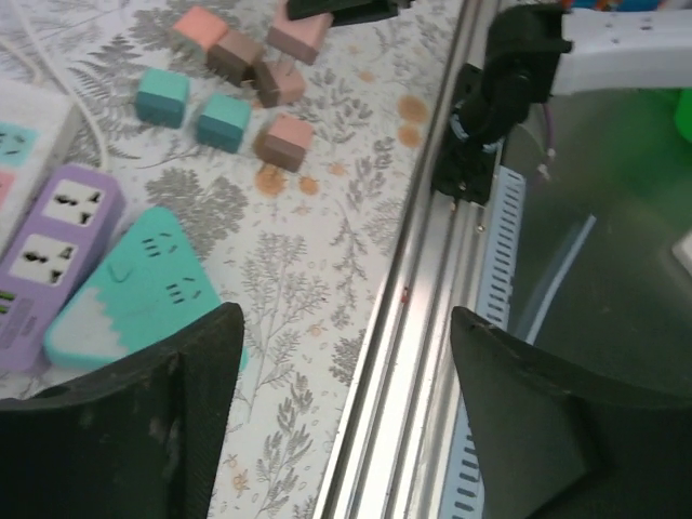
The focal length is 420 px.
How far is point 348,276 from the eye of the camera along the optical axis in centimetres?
40.6

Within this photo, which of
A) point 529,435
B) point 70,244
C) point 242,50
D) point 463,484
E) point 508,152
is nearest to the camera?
point 529,435

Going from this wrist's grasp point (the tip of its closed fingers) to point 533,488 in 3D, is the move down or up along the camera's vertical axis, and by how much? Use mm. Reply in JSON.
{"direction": "down", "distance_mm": 25}

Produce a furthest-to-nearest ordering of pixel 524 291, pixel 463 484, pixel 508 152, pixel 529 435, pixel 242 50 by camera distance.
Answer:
1. pixel 508 152
2. pixel 524 291
3. pixel 242 50
4. pixel 463 484
5. pixel 529 435

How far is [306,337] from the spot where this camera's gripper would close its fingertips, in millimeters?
232

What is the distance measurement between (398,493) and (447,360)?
0.12 m

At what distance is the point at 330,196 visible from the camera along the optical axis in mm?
430

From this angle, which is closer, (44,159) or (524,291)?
(44,159)

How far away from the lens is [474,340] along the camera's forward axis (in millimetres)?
119

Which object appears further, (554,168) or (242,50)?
(554,168)

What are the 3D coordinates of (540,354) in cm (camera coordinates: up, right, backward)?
(-2.2, 4.5, -9.7)

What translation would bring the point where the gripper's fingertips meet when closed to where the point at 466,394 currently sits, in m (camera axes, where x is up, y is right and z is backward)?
(-0.022, 0.036, 0.021)

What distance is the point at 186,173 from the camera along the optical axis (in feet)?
1.29

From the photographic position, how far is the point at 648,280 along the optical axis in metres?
0.52

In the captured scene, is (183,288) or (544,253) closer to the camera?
(183,288)

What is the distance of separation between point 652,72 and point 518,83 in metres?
0.11

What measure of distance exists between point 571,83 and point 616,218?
0.761 ft

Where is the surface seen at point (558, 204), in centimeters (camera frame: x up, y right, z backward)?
(6.8, 26.7, -51.9)

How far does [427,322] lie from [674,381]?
31.0 cm

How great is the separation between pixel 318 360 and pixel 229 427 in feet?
0.29

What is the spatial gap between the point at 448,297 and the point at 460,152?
0.570 feet

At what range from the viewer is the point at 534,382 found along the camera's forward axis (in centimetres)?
8.0

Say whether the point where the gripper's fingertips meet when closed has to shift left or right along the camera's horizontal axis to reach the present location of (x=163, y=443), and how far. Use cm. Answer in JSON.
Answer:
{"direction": "left", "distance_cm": 3.8}

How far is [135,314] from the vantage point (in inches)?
11.91

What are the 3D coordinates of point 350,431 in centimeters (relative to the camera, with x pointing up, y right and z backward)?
(-14.5, 0.8, -35.8)

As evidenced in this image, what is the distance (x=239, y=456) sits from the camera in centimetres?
32.7

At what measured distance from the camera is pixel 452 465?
0.37 meters
